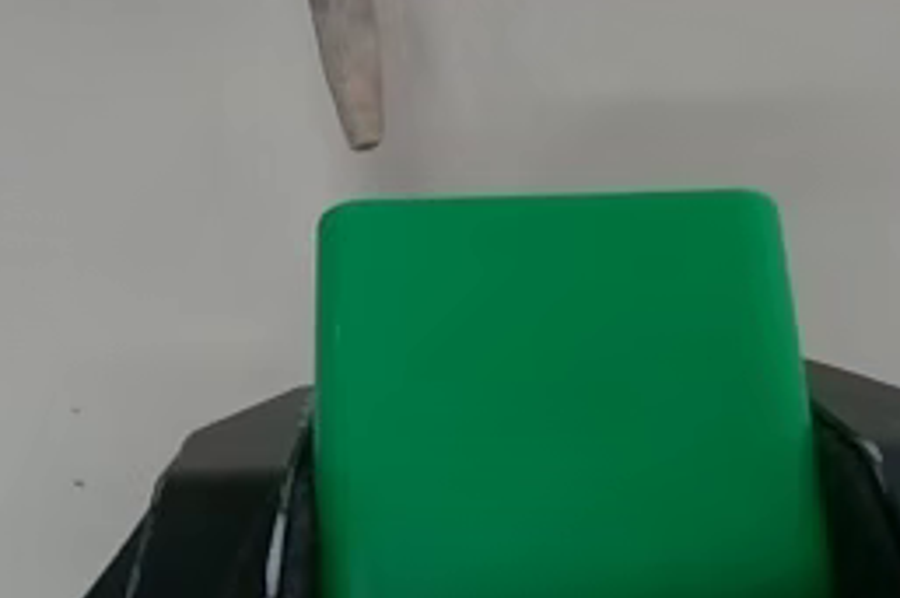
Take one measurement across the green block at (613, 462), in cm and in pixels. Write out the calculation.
Actual size ≈ 2.7 cm
Edge pixels: (319, 478), (812, 452)
Size in pixels = √((812 - 319)² + (478 - 452)²) = 494 px
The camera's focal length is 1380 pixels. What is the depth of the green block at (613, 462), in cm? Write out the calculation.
Distance from the camera = focal length · actual size / size in pixels = 1380 · 2.7 / 494 = 7.5 cm
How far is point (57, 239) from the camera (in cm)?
11.4
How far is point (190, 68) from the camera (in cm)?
12.2
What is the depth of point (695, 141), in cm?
11.5
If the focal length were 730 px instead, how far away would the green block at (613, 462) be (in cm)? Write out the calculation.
Distance from the camera = focal length · actual size / size in pixels = 730 · 2.7 / 494 = 4.0 cm
